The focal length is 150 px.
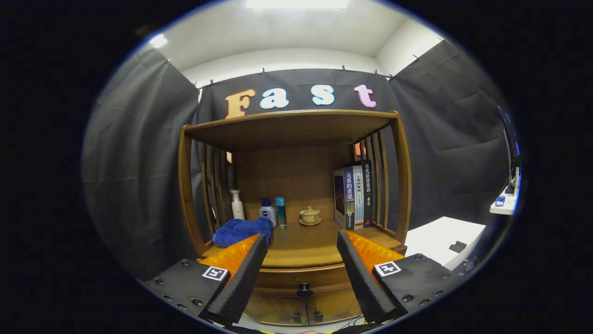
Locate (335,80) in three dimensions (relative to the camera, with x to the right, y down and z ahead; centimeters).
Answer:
(29.4, -91.9, 104.7)

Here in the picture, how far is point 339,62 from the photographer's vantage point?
3.546ft

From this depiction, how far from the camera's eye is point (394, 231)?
0.38 meters

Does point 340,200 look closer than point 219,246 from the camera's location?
No

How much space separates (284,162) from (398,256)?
61.7 cm

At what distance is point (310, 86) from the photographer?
1.04m

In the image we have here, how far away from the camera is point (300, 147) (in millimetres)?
663

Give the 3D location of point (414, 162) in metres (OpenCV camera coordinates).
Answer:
(0.948, -0.102, 1.002)

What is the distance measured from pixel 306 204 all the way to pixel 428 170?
1.17 m

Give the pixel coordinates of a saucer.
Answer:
(310,223)

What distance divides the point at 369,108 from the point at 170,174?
1.57 meters

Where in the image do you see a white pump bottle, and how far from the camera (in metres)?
(237, 205), 0.551 metres

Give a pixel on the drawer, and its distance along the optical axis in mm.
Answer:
(301, 281), 276 mm

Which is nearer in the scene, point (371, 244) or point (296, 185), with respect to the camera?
point (371, 244)

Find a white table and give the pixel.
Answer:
(445,241)

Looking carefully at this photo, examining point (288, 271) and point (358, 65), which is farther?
point (358, 65)

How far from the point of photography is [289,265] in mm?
294

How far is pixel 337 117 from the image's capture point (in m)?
0.34

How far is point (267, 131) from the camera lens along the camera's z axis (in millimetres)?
411

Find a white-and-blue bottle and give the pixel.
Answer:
(268, 212)

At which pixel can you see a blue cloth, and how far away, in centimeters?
(242,231), 39.4 centimeters

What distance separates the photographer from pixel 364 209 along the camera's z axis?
0.48 meters

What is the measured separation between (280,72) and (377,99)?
895 millimetres
